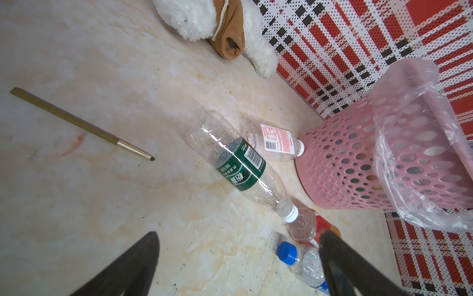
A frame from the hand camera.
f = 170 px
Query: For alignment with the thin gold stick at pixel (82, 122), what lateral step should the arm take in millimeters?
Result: 180 to the left
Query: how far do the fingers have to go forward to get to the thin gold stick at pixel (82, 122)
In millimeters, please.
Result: 119
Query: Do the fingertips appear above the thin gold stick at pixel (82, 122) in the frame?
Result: no
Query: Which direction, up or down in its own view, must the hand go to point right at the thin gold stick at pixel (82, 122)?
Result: up
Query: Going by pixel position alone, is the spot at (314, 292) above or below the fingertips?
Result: below
